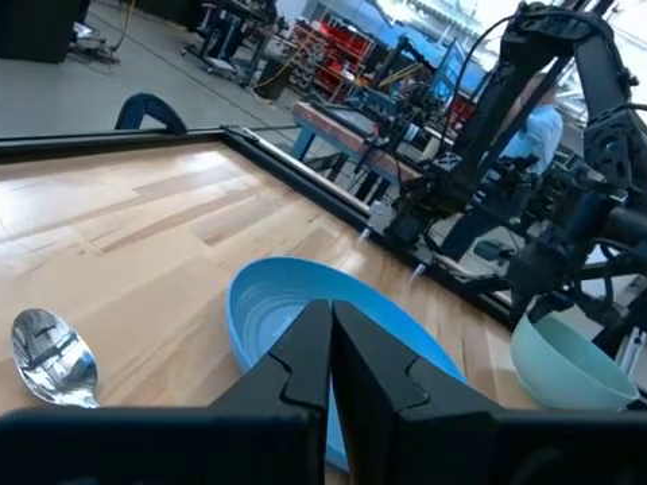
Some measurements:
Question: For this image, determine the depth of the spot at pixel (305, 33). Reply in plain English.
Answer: 4456 millimetres.

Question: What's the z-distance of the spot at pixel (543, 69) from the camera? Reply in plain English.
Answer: I'd estimate 673 millimetres.

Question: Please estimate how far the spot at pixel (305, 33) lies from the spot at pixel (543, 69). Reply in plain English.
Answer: 4258 millimetres or so.

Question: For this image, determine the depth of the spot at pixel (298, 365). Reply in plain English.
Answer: 70 millimetres or so.

